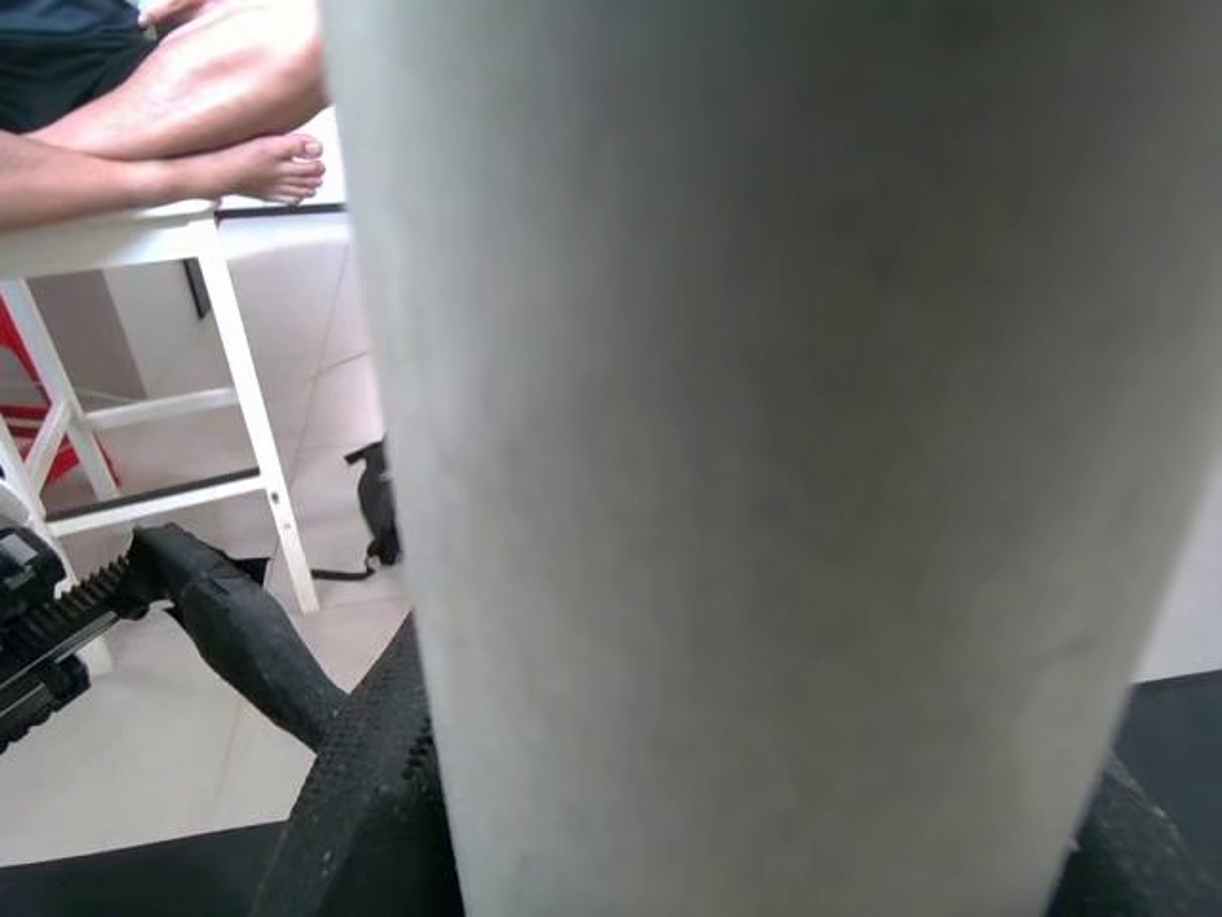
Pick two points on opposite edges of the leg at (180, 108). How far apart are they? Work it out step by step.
Actual span ≈ 12.6 cm
Endpoints: (164, 39), (191, 151)
Apparent span = √((191 - 164)² + (151 - 39)²) = 115 px
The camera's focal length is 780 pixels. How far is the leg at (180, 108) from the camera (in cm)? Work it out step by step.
Depth = focal length · actual span / apparent span = 780 · 12.6 / 115 = 85.5 cm
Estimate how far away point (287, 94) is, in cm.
86.2
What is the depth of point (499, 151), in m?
0.046
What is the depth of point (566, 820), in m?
0.062
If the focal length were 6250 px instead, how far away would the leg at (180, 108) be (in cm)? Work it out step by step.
Depth = focal length · actual span / apparent span = 6250 · 12.6 / 115 = 684.8 cm
